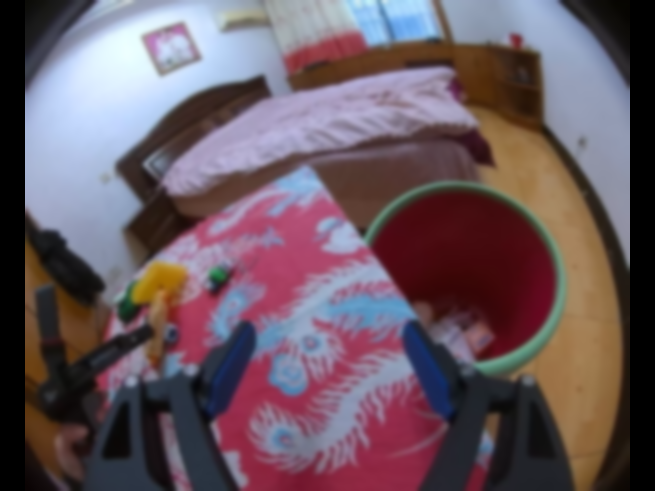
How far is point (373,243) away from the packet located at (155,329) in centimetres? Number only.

28.9

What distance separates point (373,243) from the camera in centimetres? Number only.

28.2

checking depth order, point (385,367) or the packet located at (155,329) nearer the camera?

point (385,367)

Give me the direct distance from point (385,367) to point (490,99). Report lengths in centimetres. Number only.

277.1

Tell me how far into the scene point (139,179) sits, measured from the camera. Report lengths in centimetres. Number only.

140.2

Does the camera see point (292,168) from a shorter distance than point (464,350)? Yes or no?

No

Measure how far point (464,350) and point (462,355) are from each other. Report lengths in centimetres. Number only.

0.9

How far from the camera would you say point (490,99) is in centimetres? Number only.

150.0

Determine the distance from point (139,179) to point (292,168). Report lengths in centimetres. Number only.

166.9

